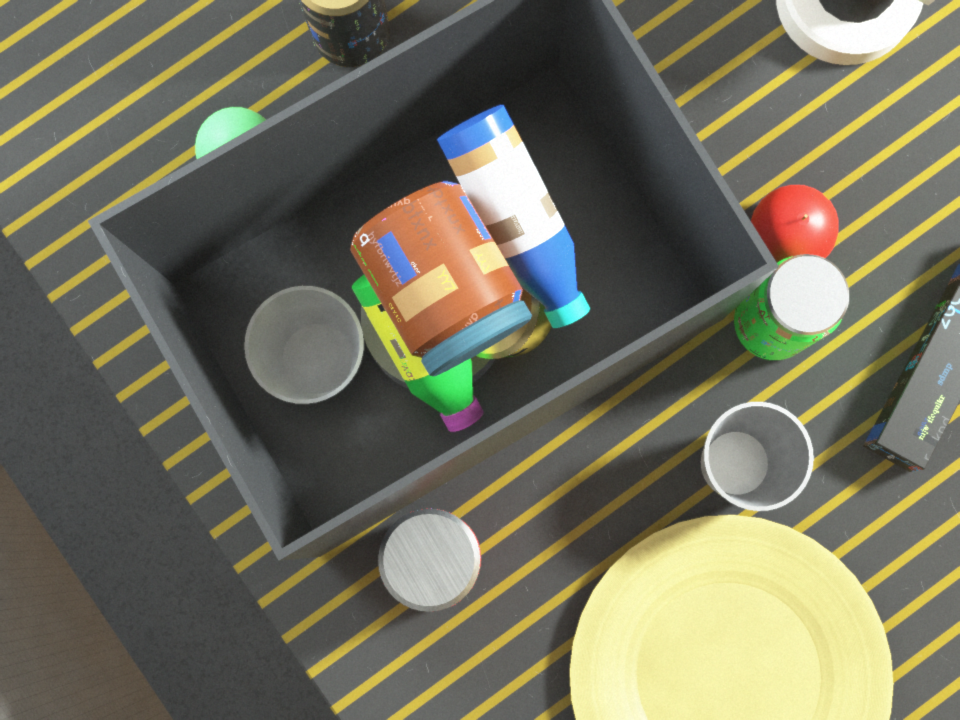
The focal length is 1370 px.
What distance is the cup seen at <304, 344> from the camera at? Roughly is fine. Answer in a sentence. Seen from the camera, the cup seen at <304, 344> lies at a depth of 112cm.
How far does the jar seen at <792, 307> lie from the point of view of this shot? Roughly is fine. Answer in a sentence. From where the picture was taken, the jar seen at <792, 307> is about 100cm away.
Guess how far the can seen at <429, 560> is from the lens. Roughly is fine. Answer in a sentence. The can seen at <429, 560> appears at a camera distance of 99cm.
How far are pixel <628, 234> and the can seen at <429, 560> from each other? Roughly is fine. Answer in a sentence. Between pixel <628, 234> and the can seen at <429, 560>, the distance is 33cm.
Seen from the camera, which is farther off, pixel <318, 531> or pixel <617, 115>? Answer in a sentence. Ranking pixel <318, 531> and pixel <617, 115> by depth, the farther comes out as pixel <617, 115>.
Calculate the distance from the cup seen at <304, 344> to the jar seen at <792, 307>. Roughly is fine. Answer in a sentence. From the cup seen at <304, 344> to the jar seen at <792, 307> it is 39cm.
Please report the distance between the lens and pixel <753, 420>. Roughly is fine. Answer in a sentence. Pixel <753, 420> lies at roughly 107cm from the camera.
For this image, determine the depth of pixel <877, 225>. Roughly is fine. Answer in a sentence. Pixel <877, 225> sits 114cm from the camera.
